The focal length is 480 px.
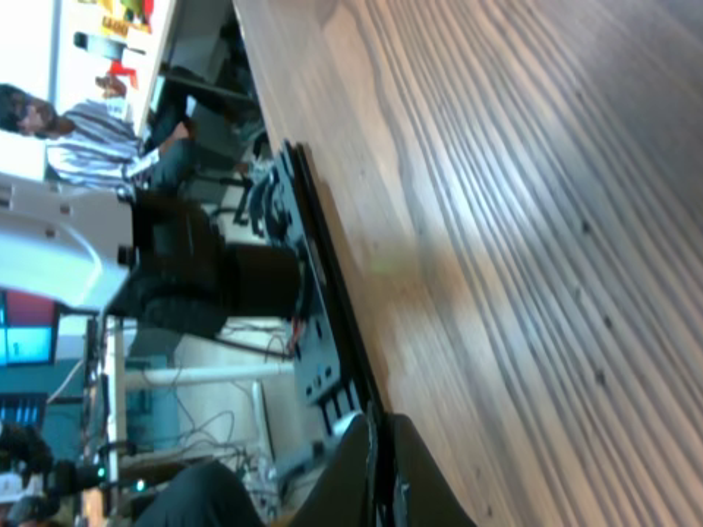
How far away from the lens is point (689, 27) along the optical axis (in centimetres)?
17.8

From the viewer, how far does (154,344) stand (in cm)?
33.7

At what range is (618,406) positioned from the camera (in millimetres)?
194

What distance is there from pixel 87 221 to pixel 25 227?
32mm

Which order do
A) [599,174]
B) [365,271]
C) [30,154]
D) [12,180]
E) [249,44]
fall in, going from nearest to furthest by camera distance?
1. [599,174]
2. [12,180]
3. [365,271]
4. [249,44]
5. [30,154]

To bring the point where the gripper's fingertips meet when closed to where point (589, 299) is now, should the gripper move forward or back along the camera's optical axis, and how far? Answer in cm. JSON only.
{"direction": "forward", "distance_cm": 11.4}

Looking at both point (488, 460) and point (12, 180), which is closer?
point (488, 460)

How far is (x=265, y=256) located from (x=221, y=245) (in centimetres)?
3.5

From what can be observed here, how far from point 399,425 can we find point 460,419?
0.203 m

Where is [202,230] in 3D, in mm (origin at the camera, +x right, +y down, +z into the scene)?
(-104, -23, 342)

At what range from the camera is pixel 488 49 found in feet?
0.882

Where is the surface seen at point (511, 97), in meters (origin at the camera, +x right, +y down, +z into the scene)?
(0.088, -0.091, 0.253)

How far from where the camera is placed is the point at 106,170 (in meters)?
2.339

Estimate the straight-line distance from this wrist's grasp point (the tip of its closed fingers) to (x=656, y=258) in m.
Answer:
0.153

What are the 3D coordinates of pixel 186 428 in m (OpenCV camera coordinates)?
(-0.865, 0.871, 2.566)

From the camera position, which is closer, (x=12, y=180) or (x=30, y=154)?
(x=12, y=180)

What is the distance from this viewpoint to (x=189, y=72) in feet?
7.422

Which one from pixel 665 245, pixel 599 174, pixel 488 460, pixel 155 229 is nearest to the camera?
pixel 665 245

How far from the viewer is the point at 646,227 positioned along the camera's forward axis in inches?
7.42

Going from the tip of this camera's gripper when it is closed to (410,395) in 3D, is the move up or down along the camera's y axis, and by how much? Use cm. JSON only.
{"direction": "down", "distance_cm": 5.3}

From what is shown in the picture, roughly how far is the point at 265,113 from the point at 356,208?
0.250 meters

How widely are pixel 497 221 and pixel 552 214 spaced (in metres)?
0.035

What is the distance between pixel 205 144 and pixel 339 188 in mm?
2111

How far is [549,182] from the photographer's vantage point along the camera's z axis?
0.229 m

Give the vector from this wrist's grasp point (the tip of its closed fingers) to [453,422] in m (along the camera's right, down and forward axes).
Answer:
(0.054, 0.059, 0.182)

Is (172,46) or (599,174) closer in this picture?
(599,174)

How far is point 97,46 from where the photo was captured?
78.67 inches
